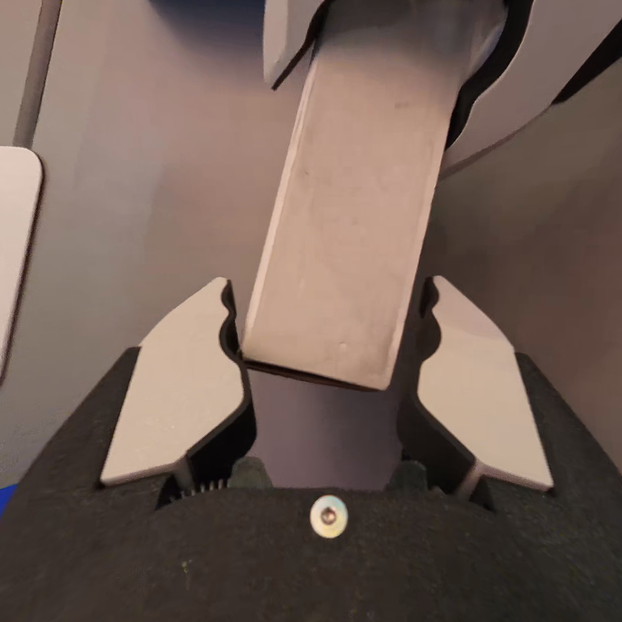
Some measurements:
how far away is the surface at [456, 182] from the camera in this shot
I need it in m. ~0.194m.
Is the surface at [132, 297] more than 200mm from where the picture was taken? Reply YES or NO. YES.
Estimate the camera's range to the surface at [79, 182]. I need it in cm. ~27.9cm.
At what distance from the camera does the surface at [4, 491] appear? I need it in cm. ~23.2cm.
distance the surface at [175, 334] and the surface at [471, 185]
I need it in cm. ~19.5cm.
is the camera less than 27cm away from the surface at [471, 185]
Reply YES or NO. YES.
